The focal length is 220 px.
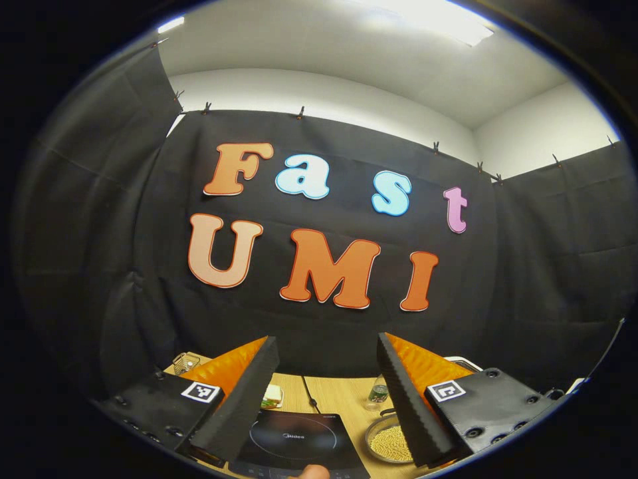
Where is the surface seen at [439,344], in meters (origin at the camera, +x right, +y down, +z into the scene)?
(0.584, 0.580, 0.790)

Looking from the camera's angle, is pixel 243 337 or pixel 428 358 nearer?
pixel 428 358

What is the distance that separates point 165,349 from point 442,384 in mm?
1065

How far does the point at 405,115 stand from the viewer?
194.8 cm

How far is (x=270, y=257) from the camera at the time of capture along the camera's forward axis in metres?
0.783

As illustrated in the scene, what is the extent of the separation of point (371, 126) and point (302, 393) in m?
2.371

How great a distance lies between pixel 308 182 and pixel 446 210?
0.709 meters

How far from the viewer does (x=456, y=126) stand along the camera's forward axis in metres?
2.070

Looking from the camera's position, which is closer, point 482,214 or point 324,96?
point 482,214

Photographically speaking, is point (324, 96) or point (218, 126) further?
point (324, 96)

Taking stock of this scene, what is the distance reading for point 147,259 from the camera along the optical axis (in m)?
0.696

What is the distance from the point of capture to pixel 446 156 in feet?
3.537

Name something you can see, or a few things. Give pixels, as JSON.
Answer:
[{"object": "cooktop", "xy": [294, 438]}]

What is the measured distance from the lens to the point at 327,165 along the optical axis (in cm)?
93.0

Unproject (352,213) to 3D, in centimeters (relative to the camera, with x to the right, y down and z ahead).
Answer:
(13.9, -12.0, 86.5)

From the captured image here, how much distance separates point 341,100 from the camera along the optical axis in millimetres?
1856

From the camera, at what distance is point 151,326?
631 mm

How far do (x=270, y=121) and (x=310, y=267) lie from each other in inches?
36.35
